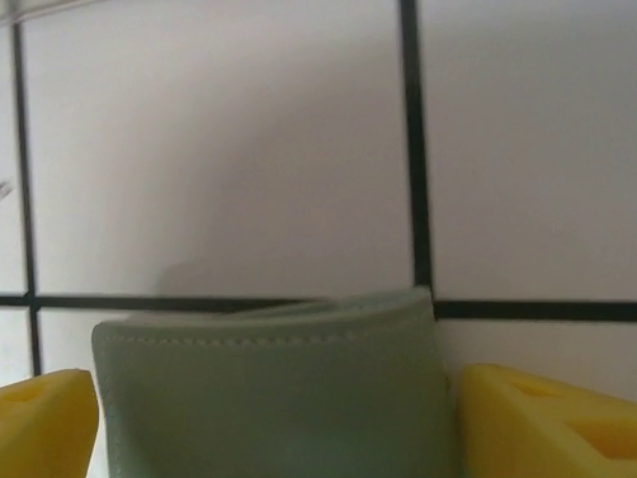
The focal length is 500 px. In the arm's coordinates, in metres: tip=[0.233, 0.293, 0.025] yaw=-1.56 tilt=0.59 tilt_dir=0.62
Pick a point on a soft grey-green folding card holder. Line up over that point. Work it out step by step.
Soft grey-green folding card holder: pixel (314, 405)
Where the gripper would land: (275, 393)
Gap right in the picture: about 0.008 m
Gap up in the picture: about 0.000 m
Picture right, in the arm's axes = (cos(yaw), sin(yaw)) = (cos(-1.56), sin(-1.56)) = (0.011, -1.000)
Picture up, in the arm's axes = (-sin(yaw), cos(yaw)) = (1.000, 0.011)
Move = gap right * picture right + gap up * picture up = 0.008 * (0.011, -1.000) + 0.000 * (1.000, 0.011) = (0.000, -0.008) m
New position = tip + move = (0.233, 0.293) + (0.000, -0.008) = (0.233, 0.285) m
Length of the move = sqrt(0.000^2 + (-0.008)^2) = 0.008 m
Lined up before moving (within 0.02 m)? 0.008 < 0.02, so yes
